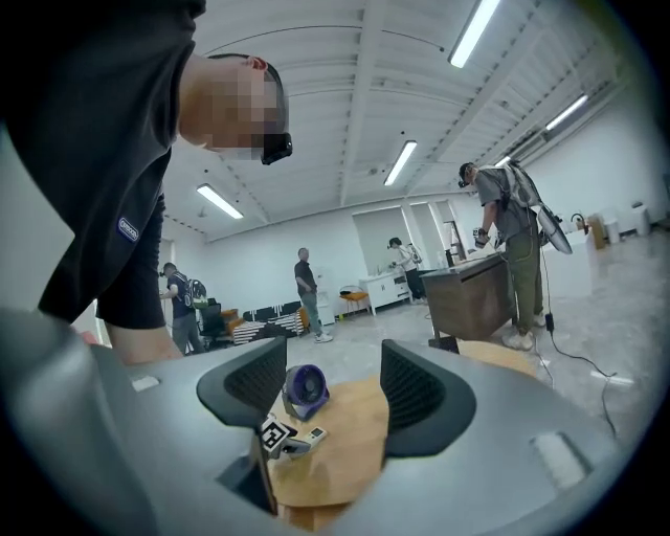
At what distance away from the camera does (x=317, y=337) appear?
2377mm

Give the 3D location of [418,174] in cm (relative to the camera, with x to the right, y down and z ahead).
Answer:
(198.8, -207.2, 317.8)

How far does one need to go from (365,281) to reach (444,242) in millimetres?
2849

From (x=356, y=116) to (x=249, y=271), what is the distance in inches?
146.38

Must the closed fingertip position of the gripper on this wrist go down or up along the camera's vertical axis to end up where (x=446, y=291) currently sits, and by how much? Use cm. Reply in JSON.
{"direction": "down", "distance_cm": 17.7}

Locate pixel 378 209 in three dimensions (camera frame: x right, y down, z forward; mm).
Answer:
(1220, -1431, 4101)

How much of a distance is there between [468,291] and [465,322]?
0.777 feet

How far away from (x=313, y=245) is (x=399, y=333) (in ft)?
8.780

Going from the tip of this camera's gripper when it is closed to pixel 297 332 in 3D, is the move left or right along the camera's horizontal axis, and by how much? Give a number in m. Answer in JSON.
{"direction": "left", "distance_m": 0.677}

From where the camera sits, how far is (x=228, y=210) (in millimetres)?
2396

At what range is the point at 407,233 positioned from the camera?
4.062 meters

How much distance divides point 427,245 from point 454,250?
3.621 ft

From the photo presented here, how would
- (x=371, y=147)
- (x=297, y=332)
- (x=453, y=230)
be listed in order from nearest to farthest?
(x=371, y=147) < (x=297, y=332) < (x=453, y=230)

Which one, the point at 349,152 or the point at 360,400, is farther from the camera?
the point at 349,152

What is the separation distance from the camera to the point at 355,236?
3878 mm

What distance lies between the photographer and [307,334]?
114.29 inches

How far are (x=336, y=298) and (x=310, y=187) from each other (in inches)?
98.63

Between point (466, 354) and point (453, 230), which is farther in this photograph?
point (453, 230)

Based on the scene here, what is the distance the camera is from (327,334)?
2.439 metres

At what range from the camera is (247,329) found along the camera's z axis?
284.4cm

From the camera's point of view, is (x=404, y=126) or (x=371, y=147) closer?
(x=404, y=126)

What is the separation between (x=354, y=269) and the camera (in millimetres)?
3739

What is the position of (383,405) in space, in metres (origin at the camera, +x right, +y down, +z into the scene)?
(0.165, 0.474, 0.404)

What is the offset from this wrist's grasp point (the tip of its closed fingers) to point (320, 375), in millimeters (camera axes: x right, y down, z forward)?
(-40, 367, 407)

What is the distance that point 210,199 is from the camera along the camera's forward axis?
191.8 centimetres

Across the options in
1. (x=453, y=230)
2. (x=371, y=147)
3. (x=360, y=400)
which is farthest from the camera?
(x=453, y=230)

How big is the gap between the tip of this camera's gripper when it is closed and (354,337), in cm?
238.3
